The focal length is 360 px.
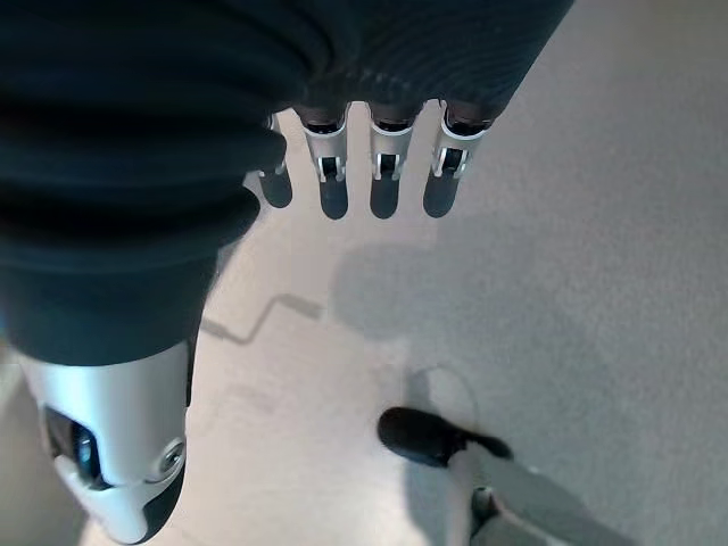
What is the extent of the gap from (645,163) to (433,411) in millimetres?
548

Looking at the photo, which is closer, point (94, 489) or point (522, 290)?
point (94, 489)

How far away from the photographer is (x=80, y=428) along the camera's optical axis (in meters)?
0.079

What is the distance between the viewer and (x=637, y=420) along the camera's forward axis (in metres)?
0.511

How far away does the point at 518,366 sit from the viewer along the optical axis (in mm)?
552

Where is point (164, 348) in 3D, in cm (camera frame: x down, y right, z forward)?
(1.2, -3.8, 7.6)

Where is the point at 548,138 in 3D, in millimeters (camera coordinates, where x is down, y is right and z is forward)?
(-270, 358, 640)

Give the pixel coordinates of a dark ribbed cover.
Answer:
(126,126)

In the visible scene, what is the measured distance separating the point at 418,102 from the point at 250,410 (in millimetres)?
583

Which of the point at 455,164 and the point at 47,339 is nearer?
the point at 47,339

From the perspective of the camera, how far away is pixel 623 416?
517 millimetres

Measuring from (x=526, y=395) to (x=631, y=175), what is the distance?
16.43 inches

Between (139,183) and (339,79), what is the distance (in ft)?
0.129

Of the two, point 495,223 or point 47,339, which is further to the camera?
point 495,223

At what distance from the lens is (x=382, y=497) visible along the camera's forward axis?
525mm

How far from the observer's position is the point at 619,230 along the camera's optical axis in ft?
1.931

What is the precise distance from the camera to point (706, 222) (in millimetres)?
569

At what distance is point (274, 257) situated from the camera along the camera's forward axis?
0.654 m
